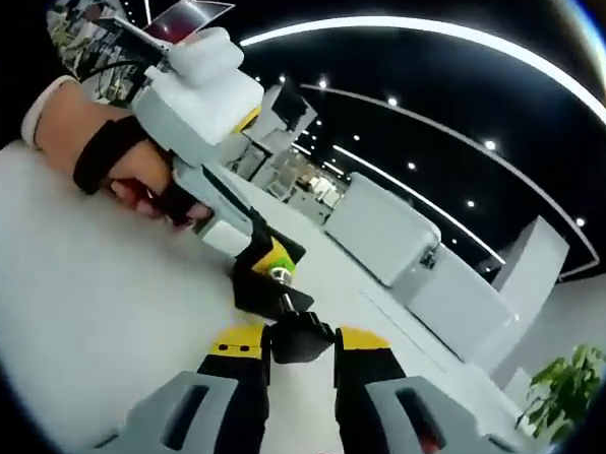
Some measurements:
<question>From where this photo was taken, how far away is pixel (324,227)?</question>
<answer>89.6 centimeters, roughly.</answer>
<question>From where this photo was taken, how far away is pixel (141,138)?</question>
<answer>9.2 centimeters, roughly.</answer>
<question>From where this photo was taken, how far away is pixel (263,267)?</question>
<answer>16.1 centimeters, roughly.</answer>
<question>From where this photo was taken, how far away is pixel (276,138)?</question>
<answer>192.3 centimeters, roughly.</answer>
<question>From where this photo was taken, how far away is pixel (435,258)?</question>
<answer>63.0 centimeters, roughly.</answer>
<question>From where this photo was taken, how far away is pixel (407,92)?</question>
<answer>244.5 centimeters, roughly.</answer>
